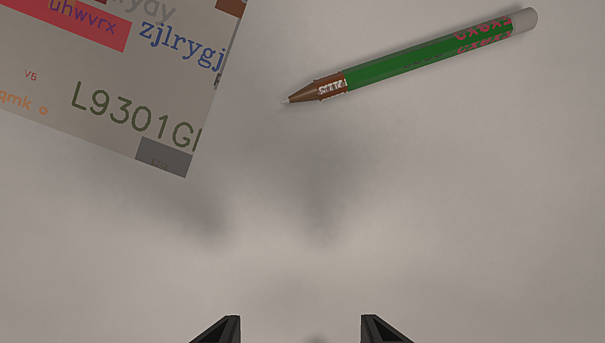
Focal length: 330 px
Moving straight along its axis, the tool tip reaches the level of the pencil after 42 mm.
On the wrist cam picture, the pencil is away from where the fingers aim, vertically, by 96 mm up.
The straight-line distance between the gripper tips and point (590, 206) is 150 mm.
